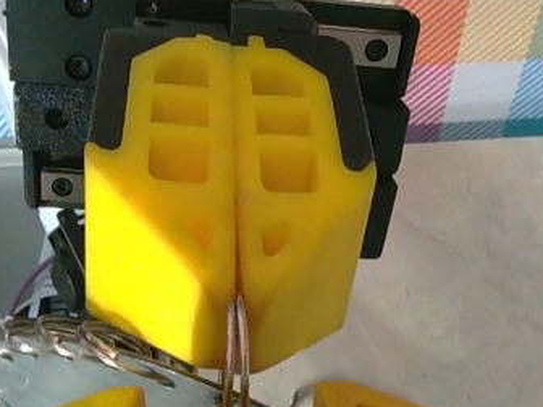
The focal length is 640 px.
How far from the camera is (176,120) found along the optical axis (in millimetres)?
116

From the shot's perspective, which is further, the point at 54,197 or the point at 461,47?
the point at 461,47

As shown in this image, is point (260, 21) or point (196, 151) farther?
point (260, 21)

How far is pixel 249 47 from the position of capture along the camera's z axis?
13.0cm

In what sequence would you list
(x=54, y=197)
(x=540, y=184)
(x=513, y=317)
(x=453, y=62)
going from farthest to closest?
(x=453, y=62)
(x=540, y=184)
(x=513, y=317)
(x=54, y=197)

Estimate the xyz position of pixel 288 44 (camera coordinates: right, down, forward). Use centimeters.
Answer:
(0.3, -3.4, 13.3)

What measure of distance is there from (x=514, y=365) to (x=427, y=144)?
316 mm

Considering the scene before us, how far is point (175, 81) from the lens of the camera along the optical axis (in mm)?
125

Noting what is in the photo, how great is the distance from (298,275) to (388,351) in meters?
0.479

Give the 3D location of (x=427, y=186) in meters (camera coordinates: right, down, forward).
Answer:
(0.172, -0.020, 0.724)

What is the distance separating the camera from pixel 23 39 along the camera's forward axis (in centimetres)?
14.2

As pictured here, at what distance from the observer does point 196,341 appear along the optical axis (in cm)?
9.4

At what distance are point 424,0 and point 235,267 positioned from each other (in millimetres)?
700

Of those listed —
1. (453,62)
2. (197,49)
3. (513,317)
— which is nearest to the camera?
(197,49)

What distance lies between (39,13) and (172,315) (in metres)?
0.084

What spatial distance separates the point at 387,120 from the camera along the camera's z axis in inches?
6.53

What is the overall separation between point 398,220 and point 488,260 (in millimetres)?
97

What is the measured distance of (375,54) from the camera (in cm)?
16.2

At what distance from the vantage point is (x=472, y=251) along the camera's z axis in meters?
0.648

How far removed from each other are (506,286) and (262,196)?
0.562m

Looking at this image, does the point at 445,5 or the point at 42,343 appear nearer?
the point at 42,343

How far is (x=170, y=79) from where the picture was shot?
0.406 feet

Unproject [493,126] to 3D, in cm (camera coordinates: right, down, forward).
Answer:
(29.2, -10.2, 86.1)
